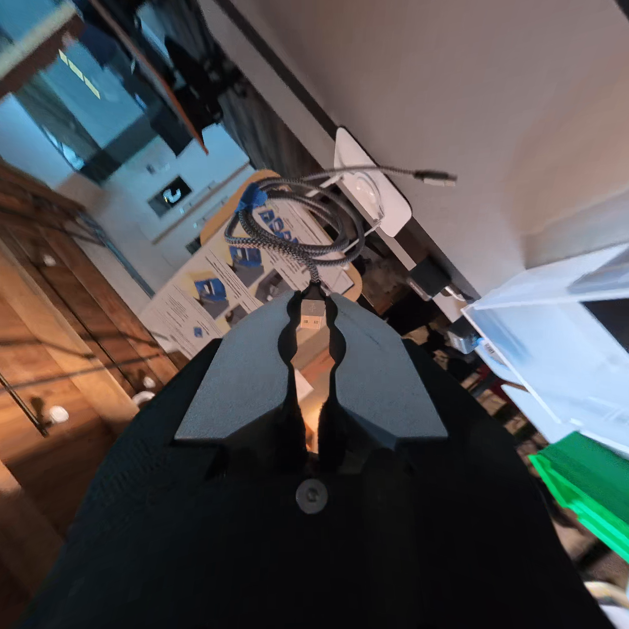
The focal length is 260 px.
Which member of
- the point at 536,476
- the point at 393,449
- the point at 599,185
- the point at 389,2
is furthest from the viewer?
the point at 536,476

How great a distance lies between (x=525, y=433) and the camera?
79.61 inches

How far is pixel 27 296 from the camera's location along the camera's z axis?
9.594 ft

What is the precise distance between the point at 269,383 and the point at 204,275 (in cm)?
58.4

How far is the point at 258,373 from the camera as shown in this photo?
8.1 cm

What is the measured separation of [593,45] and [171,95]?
250.5 centimetres

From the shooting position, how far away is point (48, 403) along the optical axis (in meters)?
2.537

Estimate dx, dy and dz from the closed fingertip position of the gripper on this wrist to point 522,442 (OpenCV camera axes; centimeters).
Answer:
(159.8, 99.7, 188.8)

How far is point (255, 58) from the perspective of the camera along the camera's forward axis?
0.599 m

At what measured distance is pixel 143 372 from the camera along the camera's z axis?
12.892ft

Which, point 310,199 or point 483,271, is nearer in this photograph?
point 310,199

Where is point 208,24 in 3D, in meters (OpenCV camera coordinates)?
(-0.275, -0.753, 0.684)

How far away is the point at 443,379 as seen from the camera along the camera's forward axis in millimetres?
79

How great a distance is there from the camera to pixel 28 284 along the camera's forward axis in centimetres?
293.8

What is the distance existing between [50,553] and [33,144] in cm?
571.7

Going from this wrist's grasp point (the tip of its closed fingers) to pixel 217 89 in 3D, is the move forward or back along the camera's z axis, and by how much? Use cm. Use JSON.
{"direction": "forward", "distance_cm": 200.0}

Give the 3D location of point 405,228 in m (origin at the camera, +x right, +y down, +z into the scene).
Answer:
(0.195, -0.183, 0.564)

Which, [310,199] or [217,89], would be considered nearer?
[310,199]

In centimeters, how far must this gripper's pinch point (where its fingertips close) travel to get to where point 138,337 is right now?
489.9

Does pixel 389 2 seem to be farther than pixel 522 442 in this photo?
No

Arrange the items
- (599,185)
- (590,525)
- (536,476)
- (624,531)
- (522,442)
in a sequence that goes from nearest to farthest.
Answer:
(599,185) → (624,531) → (590,525) → (522,442) → (536,476)

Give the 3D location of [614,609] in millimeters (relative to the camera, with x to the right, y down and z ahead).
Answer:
(614, 604, 540)

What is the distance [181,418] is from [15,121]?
23.141 ft

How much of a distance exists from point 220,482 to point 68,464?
3373 millimetres

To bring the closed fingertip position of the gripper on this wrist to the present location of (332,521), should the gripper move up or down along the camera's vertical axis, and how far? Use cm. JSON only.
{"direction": "down", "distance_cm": 4.6}

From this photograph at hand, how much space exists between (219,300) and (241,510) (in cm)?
60.0

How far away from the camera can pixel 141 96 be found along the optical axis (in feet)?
14.136
